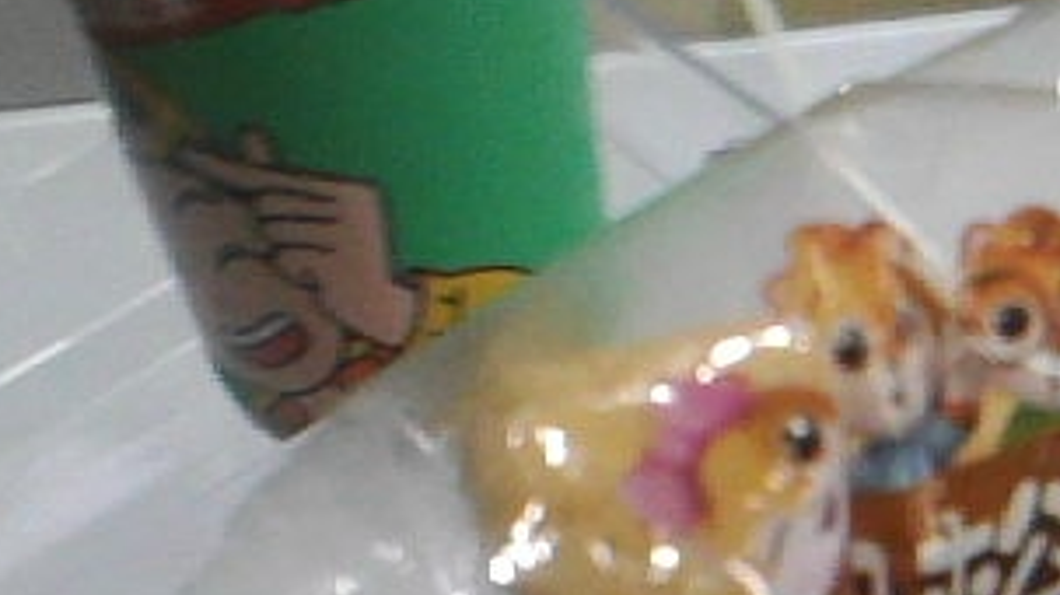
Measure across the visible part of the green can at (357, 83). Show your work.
Physical size ~ 6.0 cm
Edge pixels: (115, 108), (585, 60)
Size in the image = sqrt((585 - 115)**2 + (108 - 60)**2) = 472 px
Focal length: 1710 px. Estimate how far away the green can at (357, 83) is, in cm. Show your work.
Depth = focal length * physical size / size in the image = 1710 * 6.0 / 472 = 21.7 cm
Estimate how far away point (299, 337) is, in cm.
23.7
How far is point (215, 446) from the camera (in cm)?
52.9
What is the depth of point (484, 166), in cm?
22.6
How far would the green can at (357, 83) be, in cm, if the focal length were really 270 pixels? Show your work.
Depth = focal length * physical size / size in the image = 270 * 6.0 / 472 = 3.4 cm
